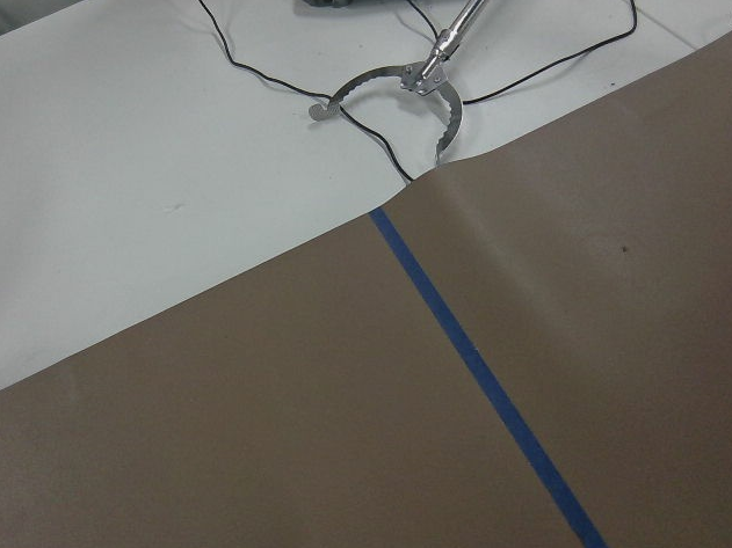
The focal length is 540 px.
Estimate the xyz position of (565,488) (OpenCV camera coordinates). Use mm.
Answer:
(102, 109, 274)

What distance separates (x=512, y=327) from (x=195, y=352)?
0.659 feet

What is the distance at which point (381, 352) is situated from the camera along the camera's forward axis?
0.329 meters

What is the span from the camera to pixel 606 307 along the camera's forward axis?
12.63 inches

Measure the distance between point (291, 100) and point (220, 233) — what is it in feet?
0.630

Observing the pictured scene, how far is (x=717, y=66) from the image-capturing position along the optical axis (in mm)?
405

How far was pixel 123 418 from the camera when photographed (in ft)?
1.097

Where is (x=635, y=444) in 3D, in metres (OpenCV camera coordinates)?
(0.140, 0.089, 0.279)

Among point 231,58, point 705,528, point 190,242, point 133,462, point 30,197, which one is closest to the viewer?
point 705,528

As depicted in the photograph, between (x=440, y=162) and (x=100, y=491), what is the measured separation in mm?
394

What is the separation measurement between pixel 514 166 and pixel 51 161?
538mm

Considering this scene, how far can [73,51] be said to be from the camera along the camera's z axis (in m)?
0.749

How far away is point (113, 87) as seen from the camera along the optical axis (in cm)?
69.1

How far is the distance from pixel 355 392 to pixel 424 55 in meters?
0.454

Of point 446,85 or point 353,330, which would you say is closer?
point 353,330

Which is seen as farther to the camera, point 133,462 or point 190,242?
point 190,242

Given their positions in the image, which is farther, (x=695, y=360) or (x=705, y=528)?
(x=695, y=360)

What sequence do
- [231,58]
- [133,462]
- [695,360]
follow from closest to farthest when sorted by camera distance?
[695,360], [133,462], [231,58]

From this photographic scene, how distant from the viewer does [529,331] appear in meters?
0.321

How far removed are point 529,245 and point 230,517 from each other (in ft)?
0.797

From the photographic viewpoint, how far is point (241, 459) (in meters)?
0.310

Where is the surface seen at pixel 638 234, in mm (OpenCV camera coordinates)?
(173, -25, 343)

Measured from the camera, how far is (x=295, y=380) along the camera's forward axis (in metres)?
0.329
